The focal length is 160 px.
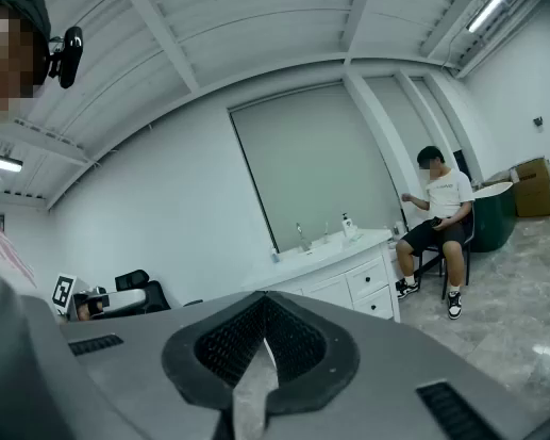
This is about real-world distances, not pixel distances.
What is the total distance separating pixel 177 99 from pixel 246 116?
83.4cm

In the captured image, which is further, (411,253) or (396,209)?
(396,209)

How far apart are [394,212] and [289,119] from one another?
164.7cm

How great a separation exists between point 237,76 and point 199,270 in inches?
83.54

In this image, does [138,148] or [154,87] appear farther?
[138,148]

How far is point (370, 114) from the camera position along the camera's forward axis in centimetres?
158.2

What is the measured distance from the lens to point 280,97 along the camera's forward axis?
1.73 metres

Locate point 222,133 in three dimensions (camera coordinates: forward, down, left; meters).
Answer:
(1.527, -0.918, 0.548)

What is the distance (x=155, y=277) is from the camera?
58.16 inches

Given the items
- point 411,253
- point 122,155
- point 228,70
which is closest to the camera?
point 411,253

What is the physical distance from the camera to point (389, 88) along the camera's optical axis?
1.70 meters

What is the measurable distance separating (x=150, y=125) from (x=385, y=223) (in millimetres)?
3117

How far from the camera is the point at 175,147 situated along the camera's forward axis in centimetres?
153.5

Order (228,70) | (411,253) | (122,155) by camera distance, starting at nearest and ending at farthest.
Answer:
(411,253), (228,70), (122,155)

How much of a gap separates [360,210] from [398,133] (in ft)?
4.00

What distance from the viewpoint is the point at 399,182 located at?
1589 millimetres

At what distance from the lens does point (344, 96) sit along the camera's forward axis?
1.74 metres

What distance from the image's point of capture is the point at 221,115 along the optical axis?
1.54 m

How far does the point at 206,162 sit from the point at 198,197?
0.38 metres

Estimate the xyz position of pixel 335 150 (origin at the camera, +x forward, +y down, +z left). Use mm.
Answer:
(1700, -786, -700)

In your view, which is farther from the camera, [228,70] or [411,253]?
[228,70]

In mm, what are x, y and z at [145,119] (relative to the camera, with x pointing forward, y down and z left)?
(1374, -1186, 1528)

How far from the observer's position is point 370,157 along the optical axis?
169.9cm
